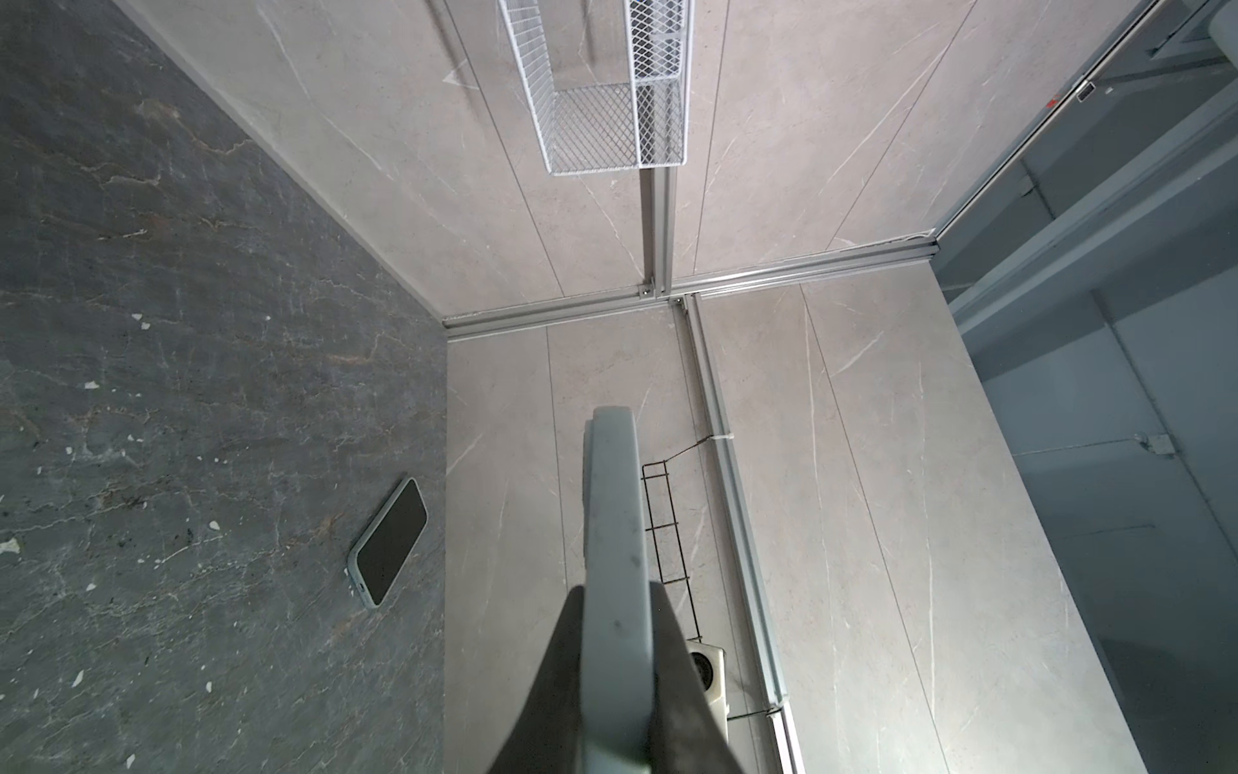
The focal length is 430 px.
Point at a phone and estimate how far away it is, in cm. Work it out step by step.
Position in the image: (380, 552)
Edge pixels: (358, 591), (417, 487)
Apparent size = √((417 - 358)² + (591 - 487)²) = 120 px
Real size ≈ 14.5 cm
Depth = focal length × real size / apparent size = 430 × 14.5 / 120 = 52.0 cm
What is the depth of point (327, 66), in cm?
40.6
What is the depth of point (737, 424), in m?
0.77
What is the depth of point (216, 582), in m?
0.33
